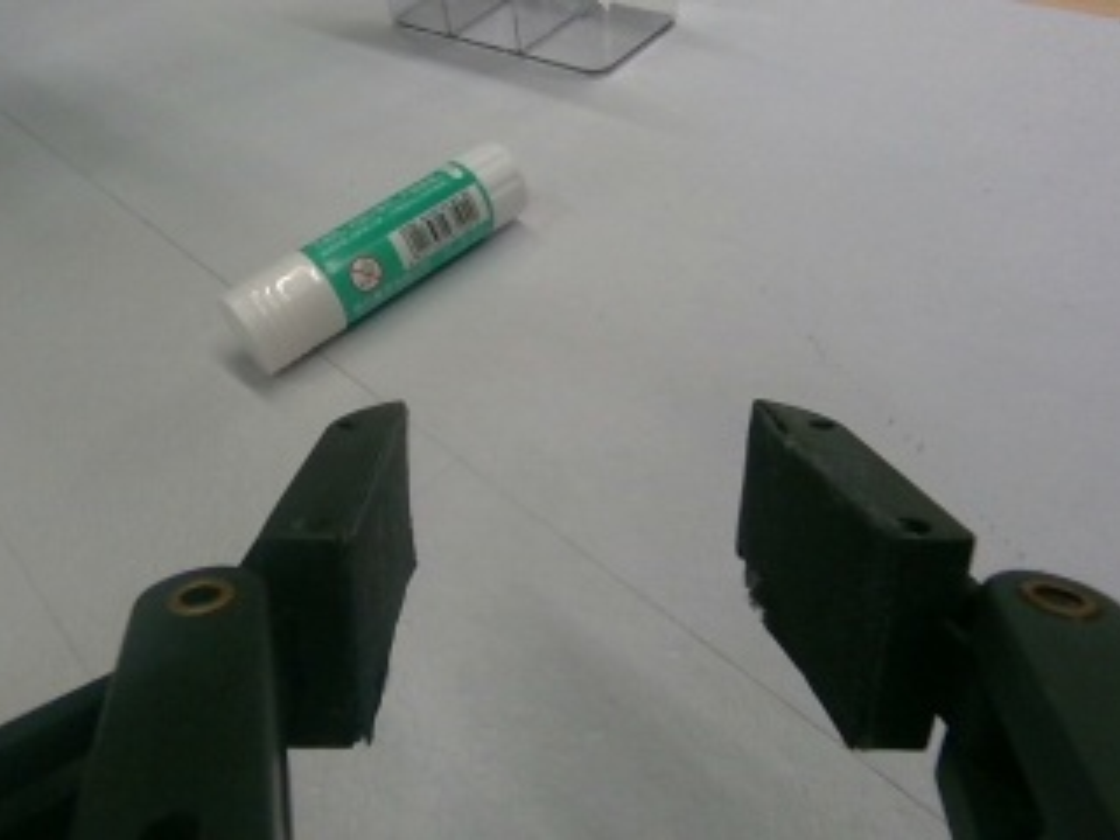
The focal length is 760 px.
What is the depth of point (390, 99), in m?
0.312
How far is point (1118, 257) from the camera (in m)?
0.203
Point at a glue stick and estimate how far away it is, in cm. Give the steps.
Pixel: (365, 264)
Endpoints: (243, 337), (517, 168)
Apparent size = sqrt((517 - 243)^2 + (337 - 168)^2) = 322 px
Actual size: about 9.5 cm
Depth = focal length * actual size / apparent size = 760 * 9.5 / 322 = 22.4 cm
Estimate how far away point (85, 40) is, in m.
0.401
